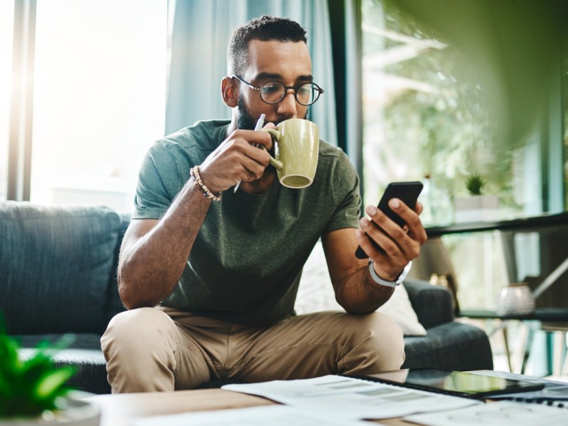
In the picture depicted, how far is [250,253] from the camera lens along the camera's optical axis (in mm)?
1424

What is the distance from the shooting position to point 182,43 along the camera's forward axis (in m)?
2.74

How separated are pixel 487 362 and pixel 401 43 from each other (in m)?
2.68

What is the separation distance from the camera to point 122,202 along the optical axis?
2971 mm

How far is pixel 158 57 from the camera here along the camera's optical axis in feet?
9.97

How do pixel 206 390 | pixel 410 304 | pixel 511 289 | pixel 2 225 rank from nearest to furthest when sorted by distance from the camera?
1. pixel 206 390
2. pixel 2 225
3. pixel 410 304
4. pixel 511 289

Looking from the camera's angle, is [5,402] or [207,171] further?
[207,171]

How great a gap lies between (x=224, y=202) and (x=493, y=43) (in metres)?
3.41

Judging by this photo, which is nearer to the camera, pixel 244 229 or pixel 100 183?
pixel 244 229

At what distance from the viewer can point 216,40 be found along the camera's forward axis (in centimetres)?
282

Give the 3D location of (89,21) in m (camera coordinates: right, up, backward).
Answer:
(-0.96, 0.95, -2.99)

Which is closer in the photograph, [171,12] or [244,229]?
[244,229]

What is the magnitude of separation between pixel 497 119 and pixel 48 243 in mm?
3210

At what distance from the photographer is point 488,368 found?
2.21m

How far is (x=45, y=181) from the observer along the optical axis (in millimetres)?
2906

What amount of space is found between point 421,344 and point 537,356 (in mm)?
2411

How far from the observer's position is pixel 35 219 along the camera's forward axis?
2.01 meters

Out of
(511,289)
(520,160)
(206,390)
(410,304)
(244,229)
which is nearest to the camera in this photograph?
(206,390)

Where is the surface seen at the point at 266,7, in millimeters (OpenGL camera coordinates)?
(-87, 1020, -3051)

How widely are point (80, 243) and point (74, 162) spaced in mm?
1031

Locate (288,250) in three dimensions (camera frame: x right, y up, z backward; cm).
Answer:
(1, -9, -145)

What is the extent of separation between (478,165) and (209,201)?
3265 millimetres

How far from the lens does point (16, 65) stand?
271cm
